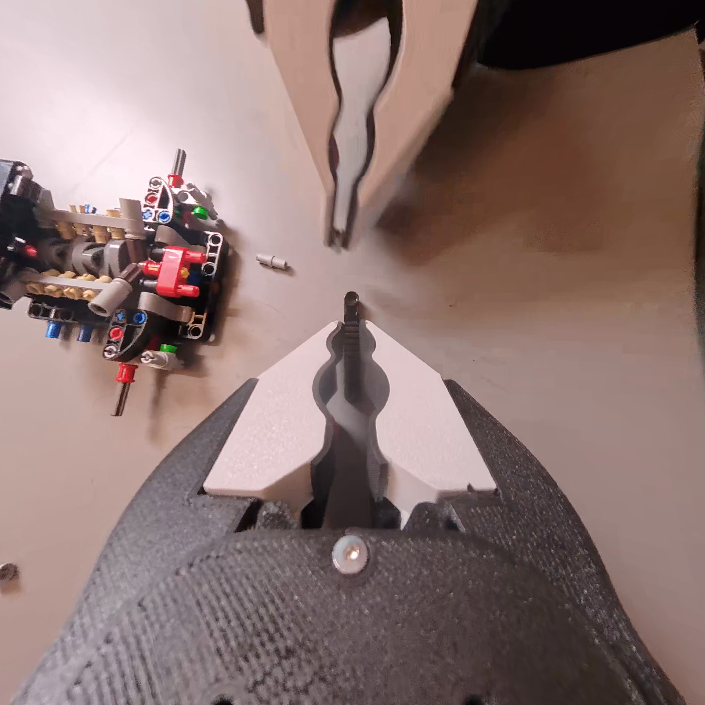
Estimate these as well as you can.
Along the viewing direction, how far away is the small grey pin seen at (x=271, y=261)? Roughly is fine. 155 mm
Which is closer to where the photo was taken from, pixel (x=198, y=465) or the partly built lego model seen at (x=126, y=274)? pixel (x=198, y=465)
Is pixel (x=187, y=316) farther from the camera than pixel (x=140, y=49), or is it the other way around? pixel (x=140, y=49)
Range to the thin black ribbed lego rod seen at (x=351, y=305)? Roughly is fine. 153 mm
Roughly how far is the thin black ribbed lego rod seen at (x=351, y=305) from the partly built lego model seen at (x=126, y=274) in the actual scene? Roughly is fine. 100 mm
